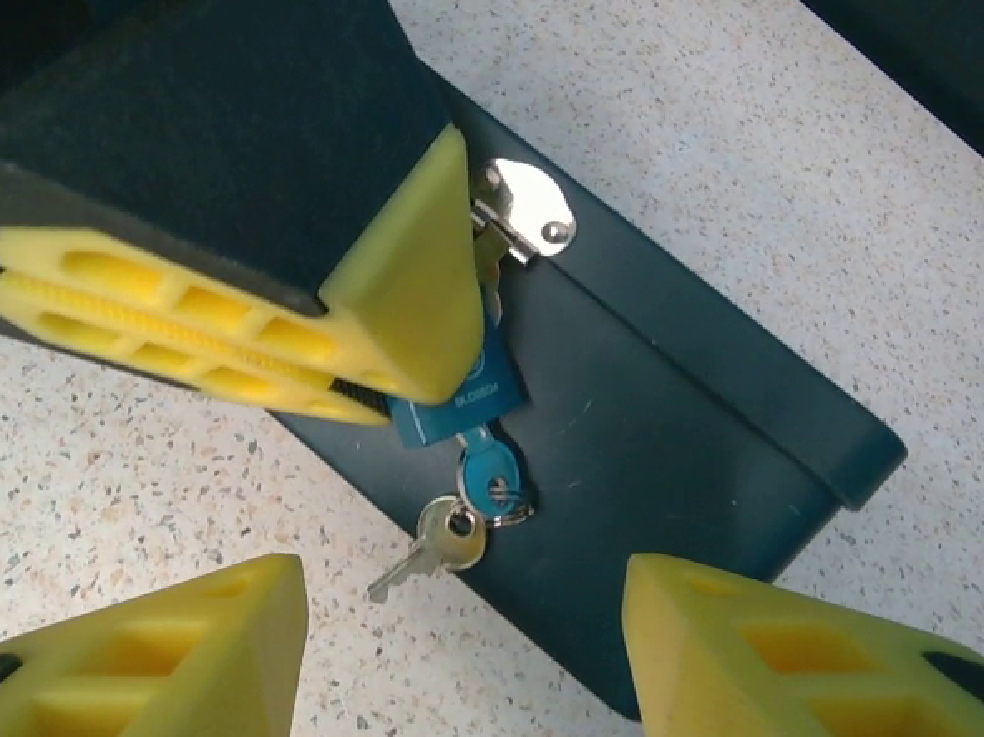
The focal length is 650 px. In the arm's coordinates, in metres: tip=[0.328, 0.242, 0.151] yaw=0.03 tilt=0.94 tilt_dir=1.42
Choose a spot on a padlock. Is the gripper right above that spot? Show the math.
Padlock: pixel (470, 394)
Spot straight below the gripper: (362, 632)
Gap right in the image ≈ 0.002 m
Gap up in the image ≈ 0.032 m
Image right, in the arm's axes = (cos(yaw), sin(yaw)) = (cos(0.03), sin(0.03)) = (1.000, 0.030)
Image up, in the arm's axes = (-sin(yaw), cos(yaw)) = (-0.030, 1.000)
Move = gap right × image right + gap up × image up = 0.002 × (1.000, 0.030) + 0.032 × (-0.030, 1.000) = (0.001, 0.032) m
Goal = tip + move = (0.328, 0.242) + (0.001, 0.032) = (0.329, 0.274) m
Length of the move = √(0.001² + 0.032²) = 0.032 m
Lined up (within 0.02 m)? 0.032 ≥ 0.02, so no
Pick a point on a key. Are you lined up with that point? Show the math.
Key: pixel (440, 540)
Spot straight below the gripper: (362, 632)
Gap right in the image ≈ 0.002 m
Gap up in the image ≈ 0.011 m
Image right, in the arm's axes = (cos(yaw), sin(yaw)) = (cos(0.03), sin(0.03)) = (1.000, 0.030)
Image up, in the arm's axes = (-sin(yaw), cos(yaw)) = (-0.030, 1.000)
Move = gap right × image right + gap up × image up = 0.002 × (1.000, 0.030) + 0.011 × (-0.030, 1.000) = (0.002, 0.011) m
Goal = tip + move = (0.328, 0.242) + (0.002, 0.011) = (0.330, 0.253) m
Length of the move = √(0.002² + 0.011²) = 0.011 m
Lined up (within 0.02 m)? 0.011 < 0.02, so yes
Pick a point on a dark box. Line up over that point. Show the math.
Dark box: pixel (669, 389)
Spot straight below the gripper: (362, 632)
Gap right in the image ≈ 0.041 m
Gap up in the image ≈ 0.037 m
Image right, in the arm's axes = (cos(yaw), sin(yaw)) = (cos(0.03), sin(0.03)) = (1.000, 0.030)
Image up, in the arm's axes = (-sin(yaw), cos(yaw)) = (-0.030, 1.000)
Move = gap right × image right + gap up × image up = 0.041 × (1.000, 0.030) + 0.037 × (-0.030, 1.000) = (0.040, 0.038) m
Goal = tip + move = (0.328, 0.242) + (0.040, 0.038) = (0.368, 0.280) m
Length of the move = √(0.040² + 0.038²) = 0.055 m
Lined up already (within 0.02 m)? 0.055 ≥ 0.02, so no
